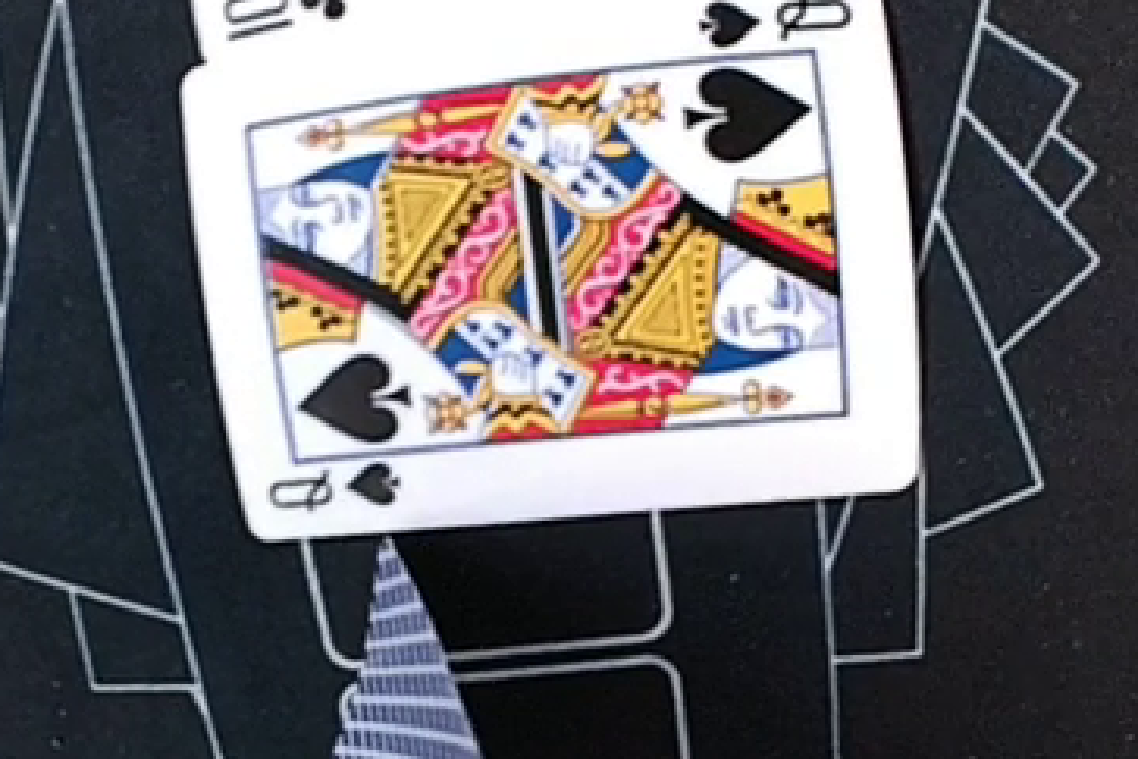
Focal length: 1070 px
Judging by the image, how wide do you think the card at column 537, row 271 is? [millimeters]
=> 59 millimeters
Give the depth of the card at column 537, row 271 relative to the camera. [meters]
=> 0.121 meters
